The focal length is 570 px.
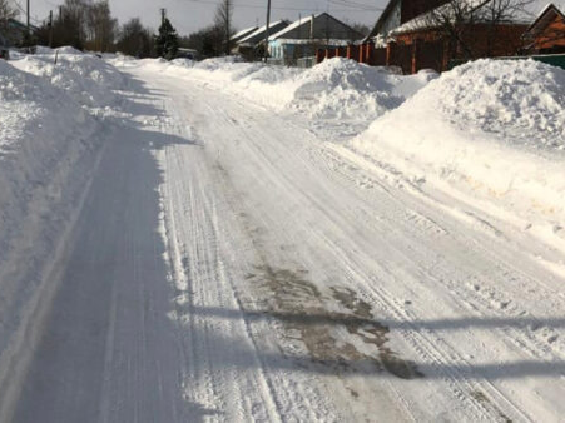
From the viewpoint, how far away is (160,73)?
4386 centimetres

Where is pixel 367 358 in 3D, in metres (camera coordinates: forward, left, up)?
(3.97, -0.59, -1.02)

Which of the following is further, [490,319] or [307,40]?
[307,40]

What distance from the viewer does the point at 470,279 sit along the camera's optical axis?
5177mm

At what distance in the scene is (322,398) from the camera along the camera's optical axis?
3521mm

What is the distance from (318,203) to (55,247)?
3.40 m

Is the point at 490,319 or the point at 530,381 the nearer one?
the point at 530,381

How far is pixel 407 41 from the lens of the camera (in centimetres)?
3570

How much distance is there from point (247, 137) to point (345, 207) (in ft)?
18.0

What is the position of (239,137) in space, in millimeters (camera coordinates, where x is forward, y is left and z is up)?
(12362, 920, 1610)

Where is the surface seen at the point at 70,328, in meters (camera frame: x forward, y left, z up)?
(4.19, 1.55, -0.86)

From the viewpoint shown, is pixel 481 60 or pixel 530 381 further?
pixel 481 60

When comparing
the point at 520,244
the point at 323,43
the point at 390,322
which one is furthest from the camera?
the point at 323,43

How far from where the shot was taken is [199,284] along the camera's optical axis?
5.02 metres

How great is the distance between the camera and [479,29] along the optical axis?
25.7 metres

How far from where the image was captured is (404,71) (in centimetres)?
3043

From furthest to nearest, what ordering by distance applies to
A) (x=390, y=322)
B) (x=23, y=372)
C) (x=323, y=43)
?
(x=323, y=43) > (x=390, y=322) > (x=23, y=372)

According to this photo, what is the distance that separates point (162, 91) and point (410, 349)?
20666 millimetres

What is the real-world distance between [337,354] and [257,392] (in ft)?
2.33

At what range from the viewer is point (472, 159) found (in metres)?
8.00

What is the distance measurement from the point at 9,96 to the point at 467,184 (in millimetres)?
8842

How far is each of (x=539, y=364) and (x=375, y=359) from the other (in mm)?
1092

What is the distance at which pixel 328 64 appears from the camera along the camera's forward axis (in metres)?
19.6
